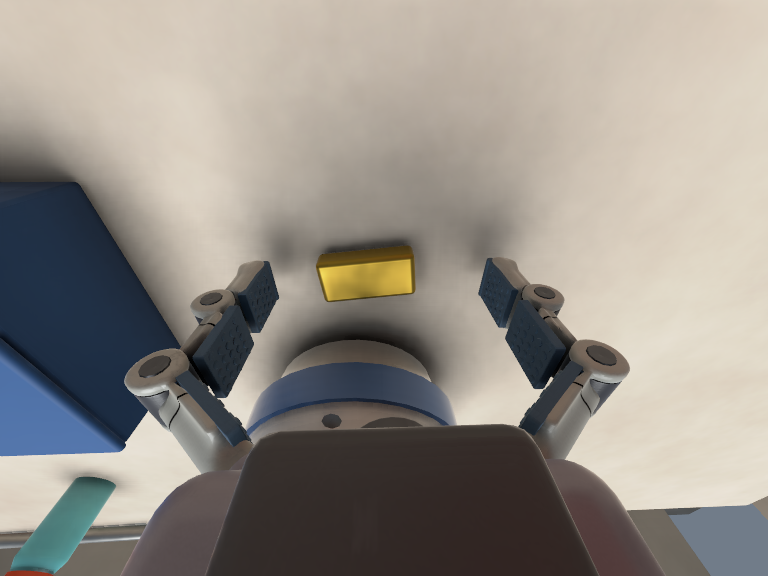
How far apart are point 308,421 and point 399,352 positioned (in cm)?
7.4

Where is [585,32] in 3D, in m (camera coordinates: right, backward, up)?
(0.075, -0.100, 0.095)

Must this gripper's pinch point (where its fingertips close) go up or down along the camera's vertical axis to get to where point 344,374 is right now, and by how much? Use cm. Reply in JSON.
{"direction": "down", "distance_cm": 5.2}

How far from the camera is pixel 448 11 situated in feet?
0.315

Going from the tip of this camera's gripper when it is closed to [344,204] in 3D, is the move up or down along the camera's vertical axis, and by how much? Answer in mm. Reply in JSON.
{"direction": "up", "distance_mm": 36}

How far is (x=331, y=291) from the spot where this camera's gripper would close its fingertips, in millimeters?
28

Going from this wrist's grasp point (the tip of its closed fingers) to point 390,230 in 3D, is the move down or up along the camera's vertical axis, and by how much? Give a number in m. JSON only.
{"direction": "up", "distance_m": 0.025}

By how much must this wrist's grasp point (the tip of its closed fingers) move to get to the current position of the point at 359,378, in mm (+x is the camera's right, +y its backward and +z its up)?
(-11, -3, -53)

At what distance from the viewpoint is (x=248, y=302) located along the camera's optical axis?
0.111 meters

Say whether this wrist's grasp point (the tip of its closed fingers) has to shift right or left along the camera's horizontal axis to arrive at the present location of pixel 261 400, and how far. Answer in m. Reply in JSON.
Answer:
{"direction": "left", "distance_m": 0.069}

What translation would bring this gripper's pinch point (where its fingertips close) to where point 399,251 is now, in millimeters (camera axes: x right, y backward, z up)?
(10, -1, 13)

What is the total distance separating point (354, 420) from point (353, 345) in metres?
0.055

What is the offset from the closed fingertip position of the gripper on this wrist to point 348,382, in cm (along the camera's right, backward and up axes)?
(-1.6, -0.1, -5.5)

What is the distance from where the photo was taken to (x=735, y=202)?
14.0 cm

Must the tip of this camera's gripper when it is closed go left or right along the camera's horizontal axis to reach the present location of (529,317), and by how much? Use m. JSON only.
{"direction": "right", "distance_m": 0.056}

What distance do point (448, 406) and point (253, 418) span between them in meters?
0.113

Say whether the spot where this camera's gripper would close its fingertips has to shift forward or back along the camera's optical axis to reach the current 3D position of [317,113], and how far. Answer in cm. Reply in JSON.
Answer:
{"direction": "back", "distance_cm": 2.8}

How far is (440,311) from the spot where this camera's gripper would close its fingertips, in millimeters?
58

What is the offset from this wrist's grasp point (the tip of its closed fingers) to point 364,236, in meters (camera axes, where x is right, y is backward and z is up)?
(-0.008, -0.005, 0.022)

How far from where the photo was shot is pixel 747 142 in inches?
4.88
